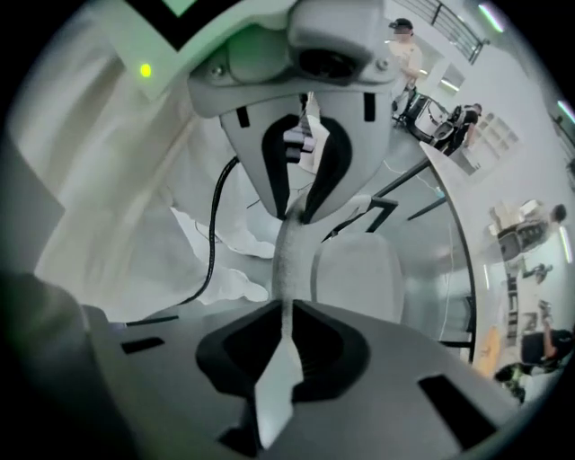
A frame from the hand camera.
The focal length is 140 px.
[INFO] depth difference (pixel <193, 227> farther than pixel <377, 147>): 96.6 centimeters.
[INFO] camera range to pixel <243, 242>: 73.0 centimeters.
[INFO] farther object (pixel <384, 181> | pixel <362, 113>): Pixel <384, 181>.
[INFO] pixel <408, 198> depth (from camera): 126.5 centimeters.
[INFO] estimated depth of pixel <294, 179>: 117.6 centimeters.
